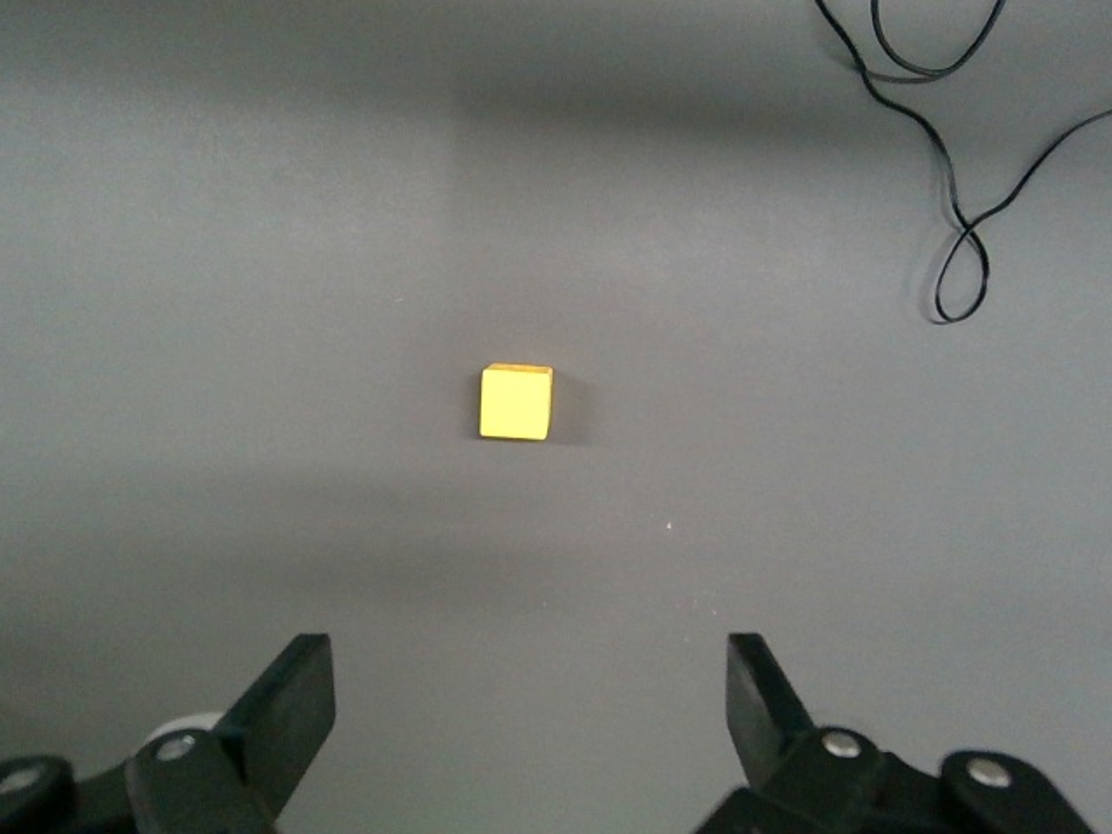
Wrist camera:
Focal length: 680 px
What does the block measure across?
(A) 10 millimeters
(B) 23 millimeters
(C) 109 millimeters
(D) 50 millimeters
Answer:
D
How far does the camera sit from the block?
(A) 498 millimeters
(B) 296 millimeters
Answer:
A
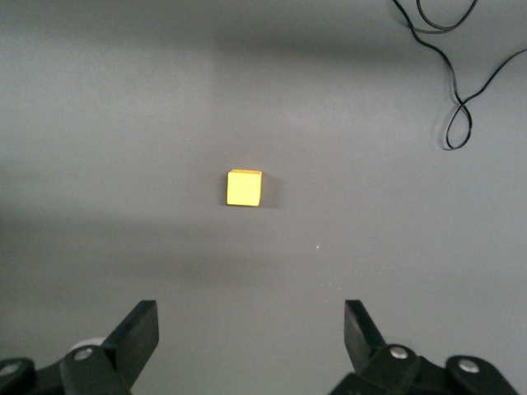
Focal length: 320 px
How far does the camera sit from the block?
(A) 490 millimeters
(B) 259 millimeters
Answer:
A
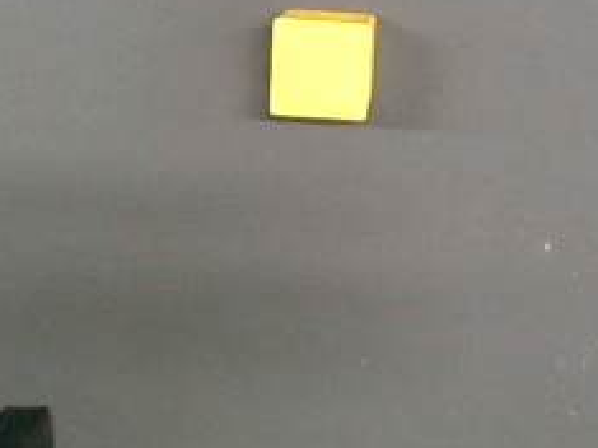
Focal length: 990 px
How far does the camera sit from the block?
(A) 248 millimeters
(B) 496 millimeters
(C) 124 millimeters
(D) 994 millimeters
Answer:
B
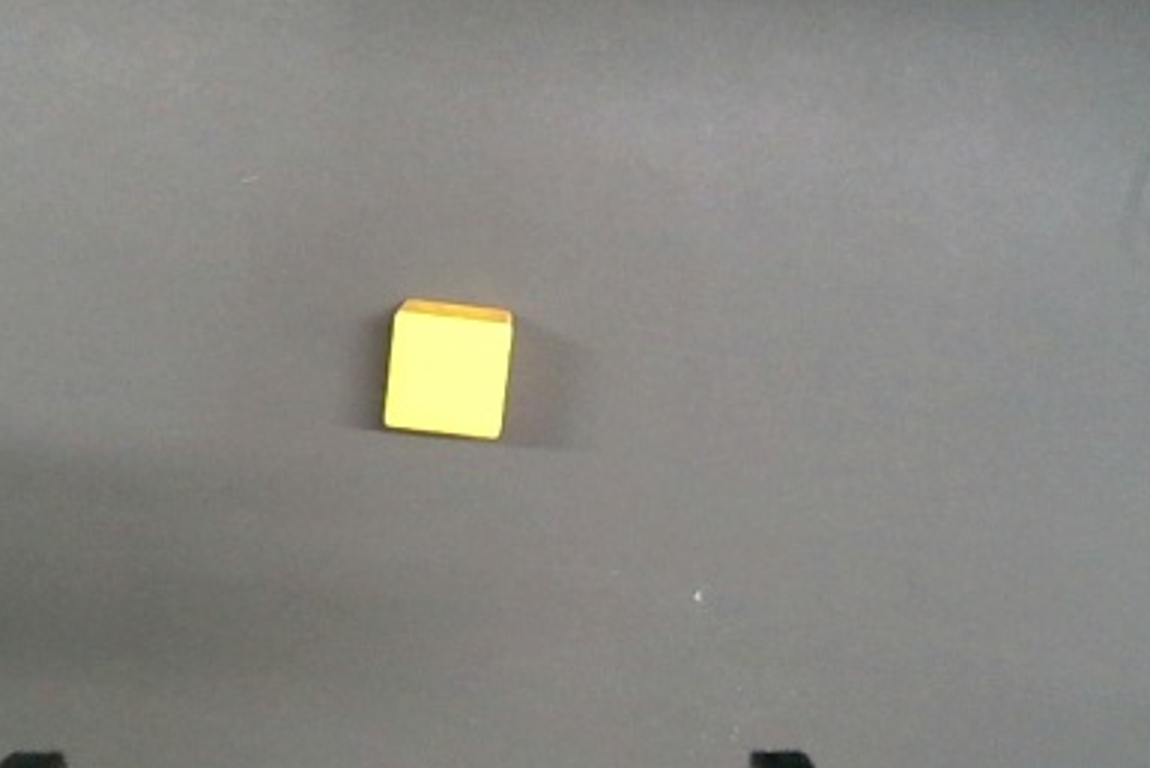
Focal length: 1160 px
How far does the camera sit from the block?
(A) 488 millimeters
(B) 751 millimeters
Answer:
A
